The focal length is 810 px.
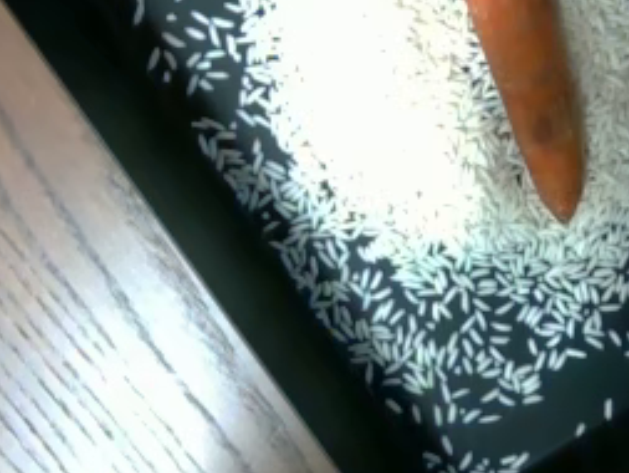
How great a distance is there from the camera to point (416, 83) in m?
0.238

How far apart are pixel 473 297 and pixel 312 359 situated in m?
0.053

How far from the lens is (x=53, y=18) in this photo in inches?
9.42

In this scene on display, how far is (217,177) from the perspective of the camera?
25.0 cm

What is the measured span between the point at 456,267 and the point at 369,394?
49mm

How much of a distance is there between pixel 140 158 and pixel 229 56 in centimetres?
3.9

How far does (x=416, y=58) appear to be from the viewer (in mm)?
237

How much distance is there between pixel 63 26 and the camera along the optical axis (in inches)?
9.46

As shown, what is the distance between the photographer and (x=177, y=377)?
0.266 metres

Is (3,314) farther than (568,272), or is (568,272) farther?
(3,314)

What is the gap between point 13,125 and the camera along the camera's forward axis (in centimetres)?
26.0

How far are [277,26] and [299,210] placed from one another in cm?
5.4

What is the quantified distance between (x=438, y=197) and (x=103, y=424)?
0.420 feet

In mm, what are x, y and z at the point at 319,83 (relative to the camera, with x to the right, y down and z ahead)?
(3, -45, 242)

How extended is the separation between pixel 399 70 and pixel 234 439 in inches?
5.00

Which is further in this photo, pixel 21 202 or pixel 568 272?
pixel 21 202

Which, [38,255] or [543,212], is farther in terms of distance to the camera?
[38,255]

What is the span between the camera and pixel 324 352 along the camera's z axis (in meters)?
0.254

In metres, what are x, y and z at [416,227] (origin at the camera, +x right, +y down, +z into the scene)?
(0.032, -0.003, 0.245)

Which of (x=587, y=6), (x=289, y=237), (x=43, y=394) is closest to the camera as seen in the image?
(x=587, y=6)

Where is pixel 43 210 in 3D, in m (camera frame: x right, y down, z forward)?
(-0.079, -0.008, 0.263)

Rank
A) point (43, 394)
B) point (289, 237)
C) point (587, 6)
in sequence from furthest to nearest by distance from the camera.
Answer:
point (43, 394) > point (289, 237) > point (587, 6)

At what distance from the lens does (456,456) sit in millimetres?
255
